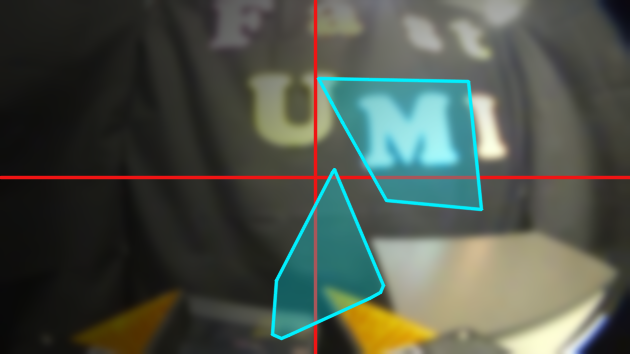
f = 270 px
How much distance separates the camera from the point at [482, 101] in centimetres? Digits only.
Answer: 91
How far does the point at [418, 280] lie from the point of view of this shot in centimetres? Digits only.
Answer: 28
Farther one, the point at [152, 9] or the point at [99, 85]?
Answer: point at [152, 9]
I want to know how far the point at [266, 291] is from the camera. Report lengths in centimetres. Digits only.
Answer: 89
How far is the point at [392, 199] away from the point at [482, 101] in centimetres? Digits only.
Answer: 60
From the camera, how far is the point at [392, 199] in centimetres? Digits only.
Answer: 93
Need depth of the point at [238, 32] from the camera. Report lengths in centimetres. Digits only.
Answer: 94
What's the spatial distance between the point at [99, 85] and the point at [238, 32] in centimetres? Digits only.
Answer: 59
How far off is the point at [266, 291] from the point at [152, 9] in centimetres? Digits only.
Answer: 149
